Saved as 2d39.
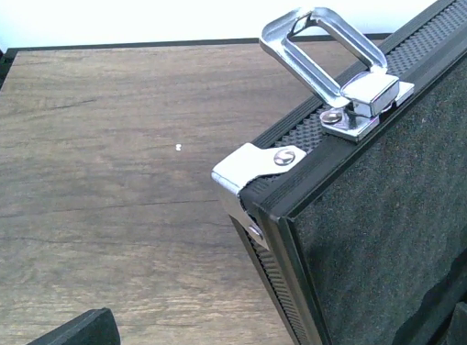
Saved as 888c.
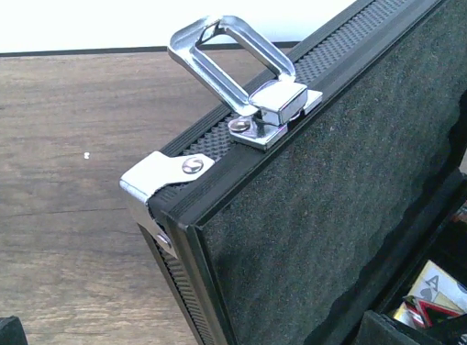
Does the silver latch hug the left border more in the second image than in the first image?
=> yes
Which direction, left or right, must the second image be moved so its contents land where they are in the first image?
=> right
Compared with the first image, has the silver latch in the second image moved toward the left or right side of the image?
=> left
